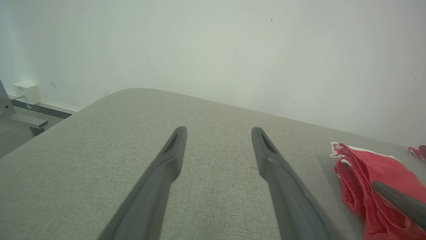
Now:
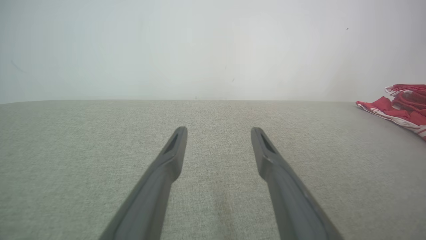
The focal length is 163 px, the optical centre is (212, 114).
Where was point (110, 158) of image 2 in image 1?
[225, 136]
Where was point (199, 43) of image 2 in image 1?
[274, 69]
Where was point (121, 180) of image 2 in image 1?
[234, 148]
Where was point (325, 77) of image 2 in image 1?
[386, 118]
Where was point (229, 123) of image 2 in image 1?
[293, 135]
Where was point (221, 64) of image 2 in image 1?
[288, 88]
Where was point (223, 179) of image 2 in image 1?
[290, 164]
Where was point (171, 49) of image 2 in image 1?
[252, 70]
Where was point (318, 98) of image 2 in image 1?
[375, 137]
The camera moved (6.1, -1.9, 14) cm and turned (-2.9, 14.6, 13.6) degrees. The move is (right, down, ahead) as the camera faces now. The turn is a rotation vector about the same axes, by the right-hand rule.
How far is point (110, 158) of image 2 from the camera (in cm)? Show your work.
Same point in image 1: (225, 136)
Lens distortion: small
Corrected for the turn = (225, 136) rotated by (2.9, -14.6, -13.6) degrees = (187, 129)
Disparity in x = 187 - 110 = 77 px
Pixels from centre = 187 - 212 = -25 px
Depth = (focal length · move right - pixels from centre · move ahead) / disparity = (163 · 6.1 - (-25) · 14) / 77 = (994.3 - (-350)) / 77 = 1344.3 / 77 = 17.5 cm
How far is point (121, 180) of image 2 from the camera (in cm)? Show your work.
Same point in image 1: (234, 148)
Lens distortion: small
Corrected for the turn = (234, 148) rotated by (2.9, -14.6, -13.6) degrees = (199, 138)
Disparity in x = 199 - 121 = 78 px
Pixels from centre = 199 - 212 = -13 px
Depth = (focal length · move right - pixels from centre · move ahead) / disparity = (163 · 6.1 - (-13) · 14) / 78 = (994.3 - (-182)) / 78 = 1176.3 / 78 = 15.1 cm
